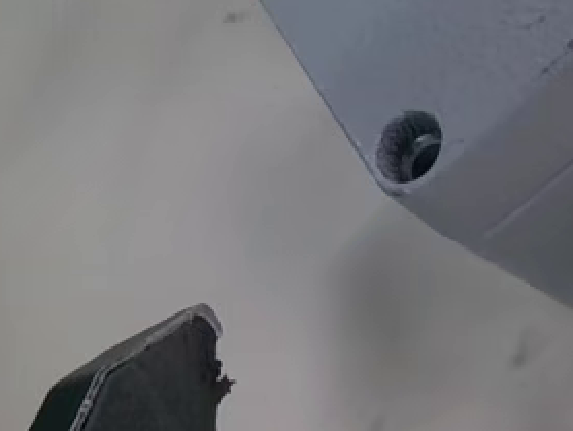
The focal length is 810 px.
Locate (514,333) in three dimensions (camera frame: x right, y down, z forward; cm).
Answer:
(3.6, 1.9, 12.5)

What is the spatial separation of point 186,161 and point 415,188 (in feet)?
0.32

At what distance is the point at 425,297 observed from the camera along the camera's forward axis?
0.14 meters

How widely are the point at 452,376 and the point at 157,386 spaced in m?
0.06

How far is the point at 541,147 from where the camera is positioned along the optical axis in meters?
0.08

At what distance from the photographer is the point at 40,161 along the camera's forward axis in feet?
0.63

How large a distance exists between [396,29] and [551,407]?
0.216ft

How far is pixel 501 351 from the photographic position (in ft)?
0.41

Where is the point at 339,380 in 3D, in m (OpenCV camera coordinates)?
(0.009, 0.028, 0.136)

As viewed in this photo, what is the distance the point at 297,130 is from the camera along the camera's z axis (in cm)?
16.1

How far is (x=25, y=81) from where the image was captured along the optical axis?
20.6 centimetres

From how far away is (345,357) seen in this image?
137 millimetres

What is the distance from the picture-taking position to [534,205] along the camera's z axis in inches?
3.51

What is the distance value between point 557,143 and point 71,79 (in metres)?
0.14

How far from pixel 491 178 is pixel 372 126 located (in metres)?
0.01

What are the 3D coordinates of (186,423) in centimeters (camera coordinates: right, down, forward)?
(-1.1, 2.4, 9.4)

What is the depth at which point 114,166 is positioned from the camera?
181mm
